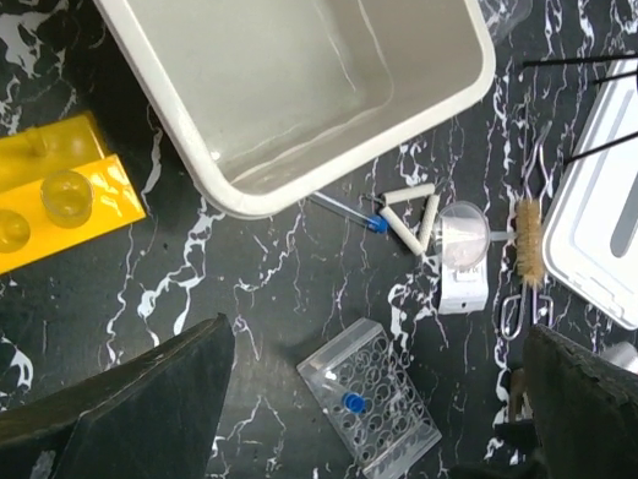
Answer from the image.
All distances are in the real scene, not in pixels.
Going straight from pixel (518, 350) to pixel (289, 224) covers 29.7 centimetres.
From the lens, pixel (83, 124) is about 37.6 centimetres away.
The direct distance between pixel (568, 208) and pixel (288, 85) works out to 33.5 centimetres.
